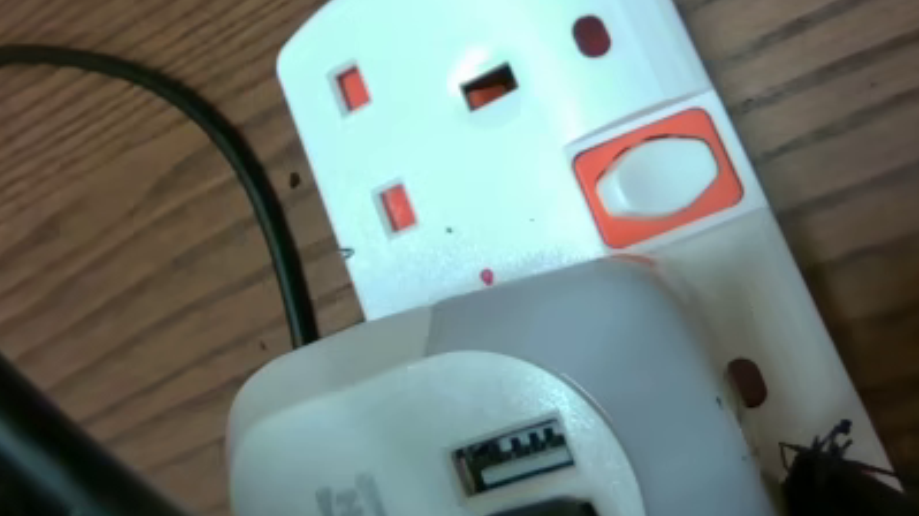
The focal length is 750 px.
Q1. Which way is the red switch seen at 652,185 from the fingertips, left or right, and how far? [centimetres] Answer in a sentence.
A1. Measured sideways from the fingers, the position of the red switch seen at 652,185 is 3.4 cm to the right.

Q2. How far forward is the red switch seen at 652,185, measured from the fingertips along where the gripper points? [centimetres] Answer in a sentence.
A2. The forward distance from the fingertips along the gripper's pointing direction to the red switch seen at 652,185 is 2.9 cm.

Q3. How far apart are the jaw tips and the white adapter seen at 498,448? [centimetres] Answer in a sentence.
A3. The gap between the jaw tips and the white adapter seen at 498,448 is about 1.9 cm.

